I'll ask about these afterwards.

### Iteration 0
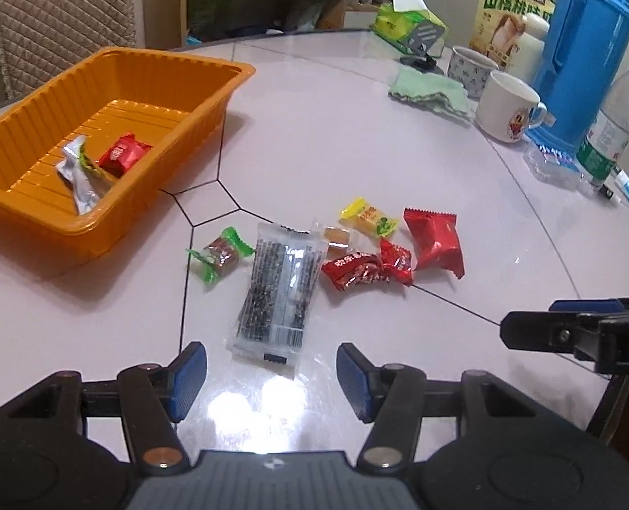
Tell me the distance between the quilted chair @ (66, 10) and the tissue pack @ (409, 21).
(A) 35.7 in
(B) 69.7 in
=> (A) 35.7 in

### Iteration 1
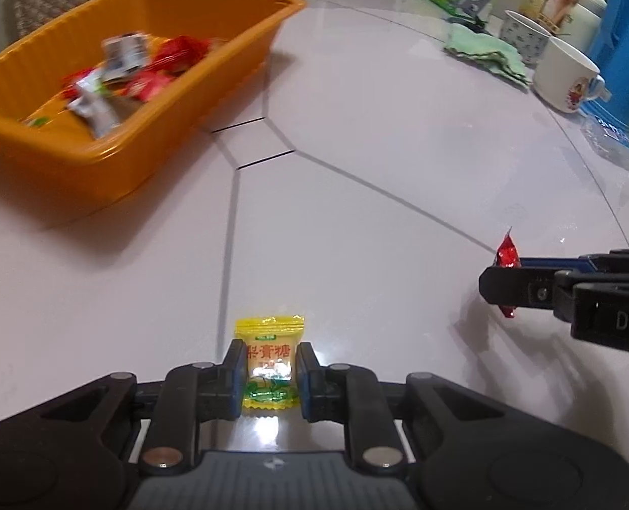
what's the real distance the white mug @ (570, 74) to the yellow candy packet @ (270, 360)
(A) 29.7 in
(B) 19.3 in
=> (B) 19.3 in
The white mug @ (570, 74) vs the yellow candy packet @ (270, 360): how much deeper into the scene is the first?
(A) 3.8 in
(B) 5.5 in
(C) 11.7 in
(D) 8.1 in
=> (D) 8.1 in
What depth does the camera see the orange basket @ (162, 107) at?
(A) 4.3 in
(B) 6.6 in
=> (B) 6.6 in

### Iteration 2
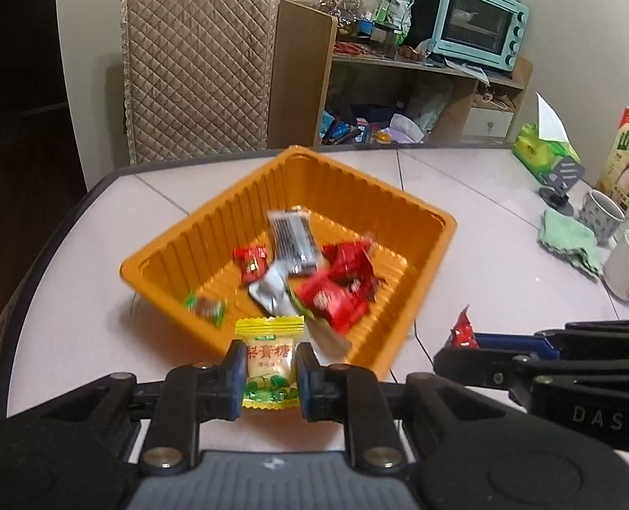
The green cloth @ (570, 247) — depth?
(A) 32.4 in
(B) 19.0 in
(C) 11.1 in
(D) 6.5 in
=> (B) 19.0 in

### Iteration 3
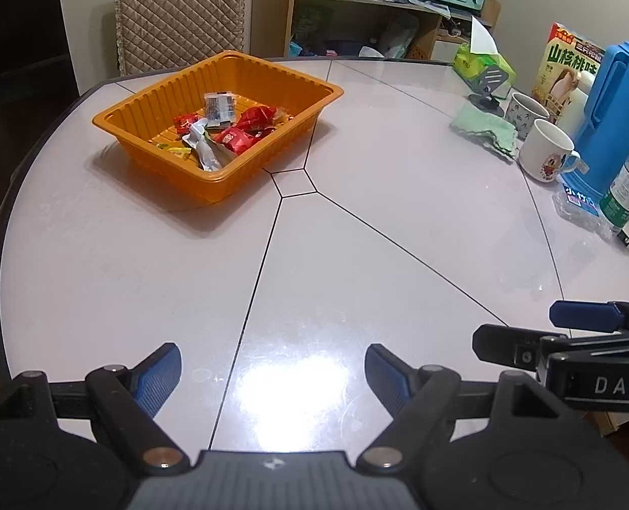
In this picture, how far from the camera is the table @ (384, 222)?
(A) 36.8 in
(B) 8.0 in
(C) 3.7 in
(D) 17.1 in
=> (D) 17.1 in
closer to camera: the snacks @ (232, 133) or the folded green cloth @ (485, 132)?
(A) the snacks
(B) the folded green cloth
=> (A) the snacks
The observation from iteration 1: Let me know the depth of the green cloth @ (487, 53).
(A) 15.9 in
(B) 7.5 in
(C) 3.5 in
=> (A) 15.9 in
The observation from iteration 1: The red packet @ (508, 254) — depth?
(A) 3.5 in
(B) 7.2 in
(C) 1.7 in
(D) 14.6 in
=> (B) 7.2 in

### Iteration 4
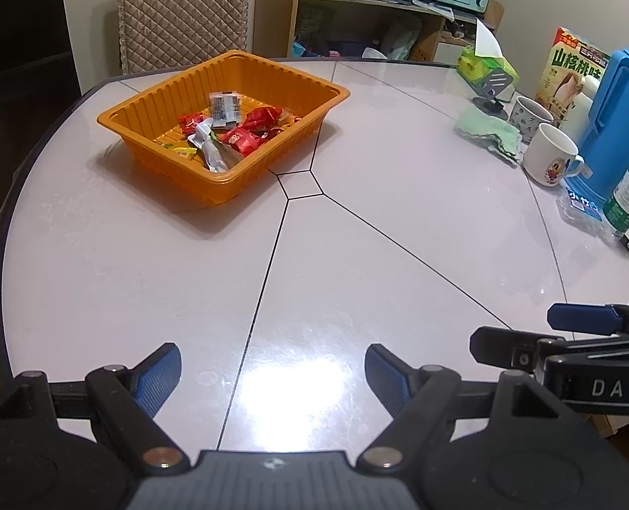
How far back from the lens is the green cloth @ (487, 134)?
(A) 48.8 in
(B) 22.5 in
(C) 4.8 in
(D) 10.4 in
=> (B) 22.5 in
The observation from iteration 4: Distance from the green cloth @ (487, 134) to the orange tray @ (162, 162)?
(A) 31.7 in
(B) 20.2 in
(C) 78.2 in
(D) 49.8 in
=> (B) 20.2 in
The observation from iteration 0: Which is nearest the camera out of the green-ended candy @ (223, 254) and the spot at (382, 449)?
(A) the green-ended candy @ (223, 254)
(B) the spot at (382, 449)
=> (B) the spot at (382, 449)
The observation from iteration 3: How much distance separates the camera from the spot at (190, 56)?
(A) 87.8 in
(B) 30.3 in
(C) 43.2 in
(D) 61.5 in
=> (C) 43.2 in
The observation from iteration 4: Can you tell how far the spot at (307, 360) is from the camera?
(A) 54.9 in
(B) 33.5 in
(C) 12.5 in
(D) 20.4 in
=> (C) 12.5 in
